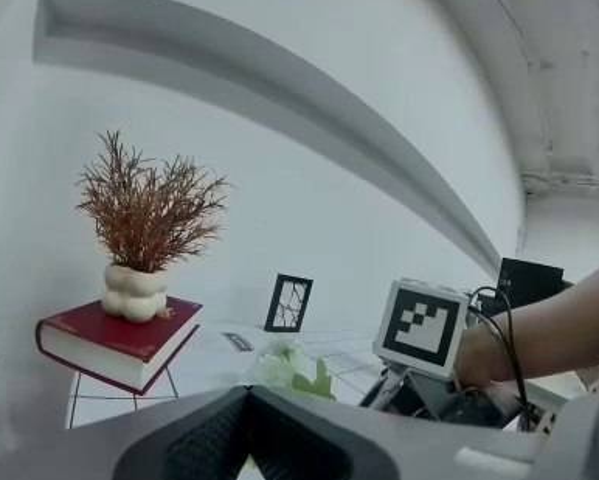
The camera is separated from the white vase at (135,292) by 27.6 cm.
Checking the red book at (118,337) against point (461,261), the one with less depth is the red book at (118,337).
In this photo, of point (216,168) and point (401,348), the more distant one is point (216,168).
